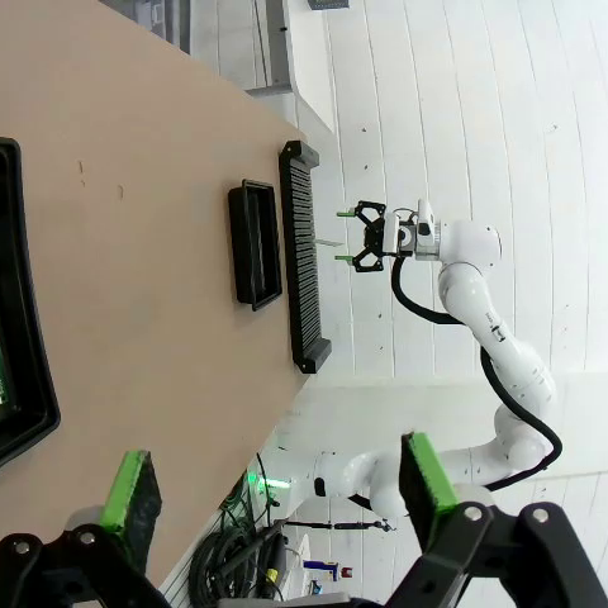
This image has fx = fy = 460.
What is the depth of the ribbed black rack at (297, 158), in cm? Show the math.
Actual size ~ 47.5 cm
Edge pixels: (297, 140), (312, 373)
Size in the image = sqrt((312 - 297)**2 + (373 - 140)**2) = 233 px
Depth = focal length * actual size / size in the image = 460 * 47.5 / 233 = 93.8 cm
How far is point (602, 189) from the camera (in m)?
1.721
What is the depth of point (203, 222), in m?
0.554
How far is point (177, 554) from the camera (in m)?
0.457
